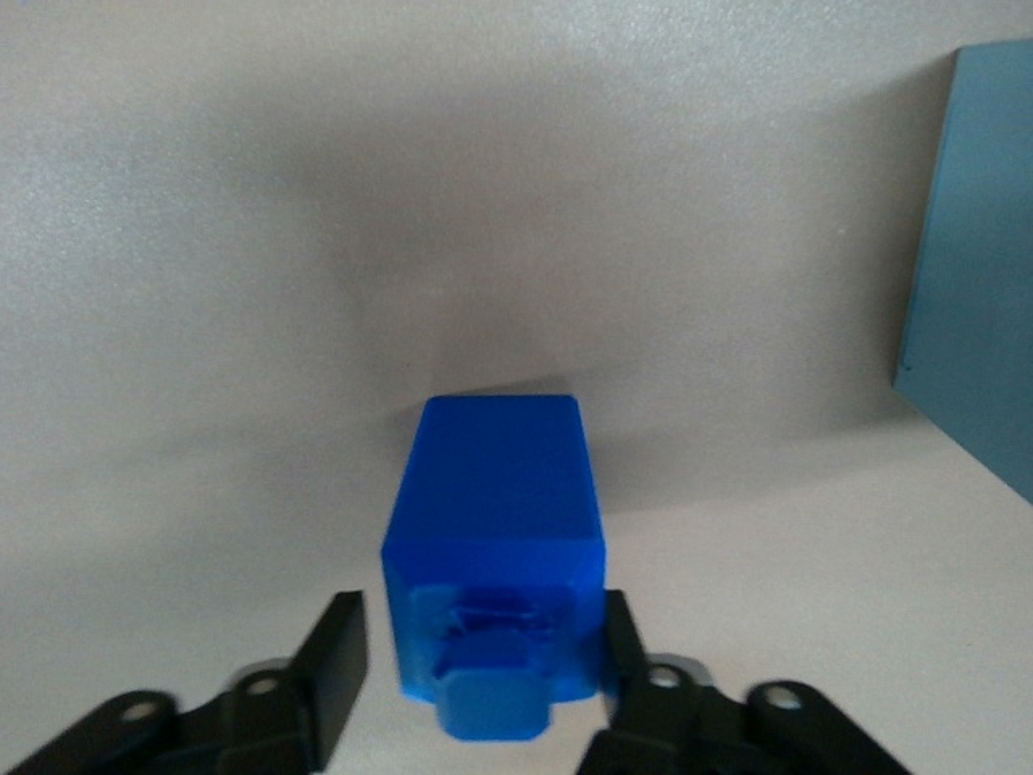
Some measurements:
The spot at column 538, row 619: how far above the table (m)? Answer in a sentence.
Measured up from the table, the spot at column 538, row 619 is at 0.074 meters.
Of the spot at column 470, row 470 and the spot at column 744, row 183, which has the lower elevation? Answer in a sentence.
The one that's lower is the spot at column 744, row 183.
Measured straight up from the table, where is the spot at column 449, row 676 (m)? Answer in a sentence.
Measured up from the table, the spot at column 449, row 676 is at 0.085 meters.
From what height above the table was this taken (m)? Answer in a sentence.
The camera is 0.166 meters above the table.
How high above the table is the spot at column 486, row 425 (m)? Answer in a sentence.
The spot at column 486, row 425 is 0.018 meters above the table.
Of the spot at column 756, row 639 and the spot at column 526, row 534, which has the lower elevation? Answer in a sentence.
Of the spot at column 756, row 639 and the spot at column 526, row 534, the spot at column 756, row 639 is lower.
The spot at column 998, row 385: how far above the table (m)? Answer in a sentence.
Relative to the table, the height of the spot at column 998, row 385 is 0.041 meters.
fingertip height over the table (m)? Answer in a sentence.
To bring its tips level with the table, the hand must descend 0.049 meters.
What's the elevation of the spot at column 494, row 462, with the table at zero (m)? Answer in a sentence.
The spot at column 494, row 462 is 0.035 meters above the table.
